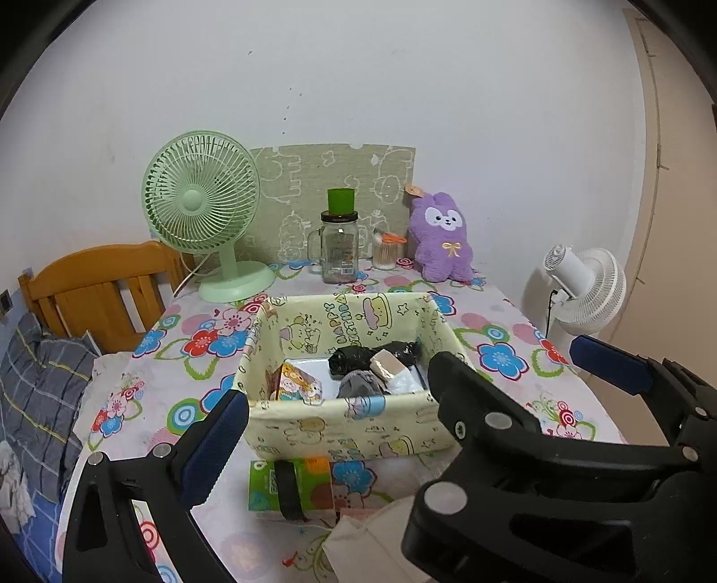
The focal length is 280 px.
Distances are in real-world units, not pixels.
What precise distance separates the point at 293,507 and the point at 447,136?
74.0 centimetres

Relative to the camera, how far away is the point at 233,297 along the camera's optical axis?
0.494m

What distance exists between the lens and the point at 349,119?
1.655ft

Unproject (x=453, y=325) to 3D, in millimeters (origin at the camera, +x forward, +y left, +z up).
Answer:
(438, -152, -20)

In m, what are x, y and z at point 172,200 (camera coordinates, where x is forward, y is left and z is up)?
(0.334, 0.298, 0.179)

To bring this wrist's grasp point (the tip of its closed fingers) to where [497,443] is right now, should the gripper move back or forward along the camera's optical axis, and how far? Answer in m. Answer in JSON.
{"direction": "back", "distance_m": 0.079}

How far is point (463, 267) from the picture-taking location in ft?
1.861

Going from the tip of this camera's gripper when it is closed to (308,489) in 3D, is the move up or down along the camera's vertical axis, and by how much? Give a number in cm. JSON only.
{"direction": "down", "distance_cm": 11.0}

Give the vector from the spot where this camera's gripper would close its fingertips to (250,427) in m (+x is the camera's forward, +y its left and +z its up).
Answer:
(0.051, 0.082, -0.050)

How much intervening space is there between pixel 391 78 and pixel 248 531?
2.606 feet

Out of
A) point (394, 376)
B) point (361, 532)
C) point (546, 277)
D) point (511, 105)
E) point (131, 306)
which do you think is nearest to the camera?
point (361, 532)

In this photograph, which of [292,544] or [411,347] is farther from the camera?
[411,347]

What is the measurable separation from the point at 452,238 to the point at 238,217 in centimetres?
42.7

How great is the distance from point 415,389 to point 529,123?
77.7cm

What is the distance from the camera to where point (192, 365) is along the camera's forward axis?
33.6cm

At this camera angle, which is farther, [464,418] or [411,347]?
[411,347]

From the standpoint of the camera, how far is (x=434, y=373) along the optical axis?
9.9 centimetres

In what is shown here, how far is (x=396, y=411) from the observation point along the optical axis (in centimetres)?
19.3

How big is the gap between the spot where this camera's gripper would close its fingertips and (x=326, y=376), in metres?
0.201

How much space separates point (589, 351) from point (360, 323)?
0.247m

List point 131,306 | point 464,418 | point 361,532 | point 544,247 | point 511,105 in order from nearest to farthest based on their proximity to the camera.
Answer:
point 464,418
point 361,532
point 511,105
point 131,306
point 544,247

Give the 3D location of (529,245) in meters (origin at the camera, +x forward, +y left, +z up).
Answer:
(0.734, -0.528, 0.212)

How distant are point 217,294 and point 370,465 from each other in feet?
1.415

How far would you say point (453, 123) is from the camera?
52.9 cm

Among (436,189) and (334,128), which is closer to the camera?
(334,128)

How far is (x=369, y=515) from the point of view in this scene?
0.187m

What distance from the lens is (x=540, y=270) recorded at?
786mm
